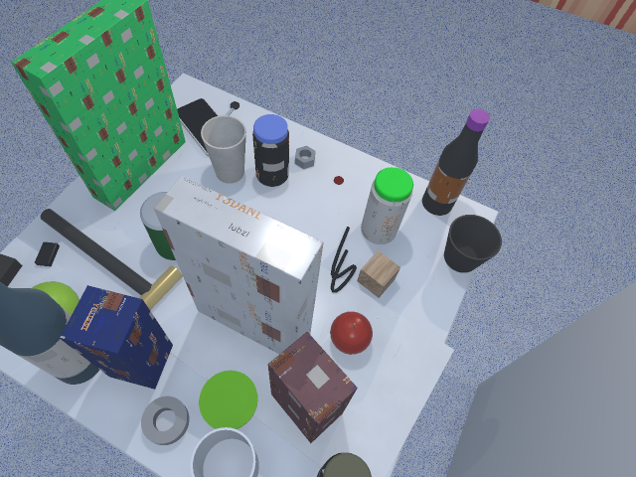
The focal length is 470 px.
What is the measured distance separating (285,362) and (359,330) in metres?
0.177

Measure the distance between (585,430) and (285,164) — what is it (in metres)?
0.698

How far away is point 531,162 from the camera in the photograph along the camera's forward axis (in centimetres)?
214.1

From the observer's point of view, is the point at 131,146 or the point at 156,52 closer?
the point at 156,52

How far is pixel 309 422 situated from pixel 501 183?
1.757 metres

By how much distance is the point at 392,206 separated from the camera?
75.2 centimetres

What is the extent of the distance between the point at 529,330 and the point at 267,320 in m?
1.397

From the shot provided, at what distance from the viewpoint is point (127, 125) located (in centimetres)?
78.5

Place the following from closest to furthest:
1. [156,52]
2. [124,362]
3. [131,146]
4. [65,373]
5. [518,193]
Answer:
[124,362] → [65,373] → [156,52] → [131,146] → [518,193]

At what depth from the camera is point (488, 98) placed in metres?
2.331

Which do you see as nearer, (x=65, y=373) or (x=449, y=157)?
(x=65, y=373)

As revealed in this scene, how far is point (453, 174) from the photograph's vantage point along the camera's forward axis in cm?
80.0

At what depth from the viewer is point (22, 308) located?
53.3 cm

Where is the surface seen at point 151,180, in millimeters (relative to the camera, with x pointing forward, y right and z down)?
(907, -322, -112)

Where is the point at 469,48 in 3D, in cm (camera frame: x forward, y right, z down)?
(251.5, 79.9, -100.4)

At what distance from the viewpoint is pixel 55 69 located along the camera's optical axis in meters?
0.612

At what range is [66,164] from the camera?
198.3 centimetres
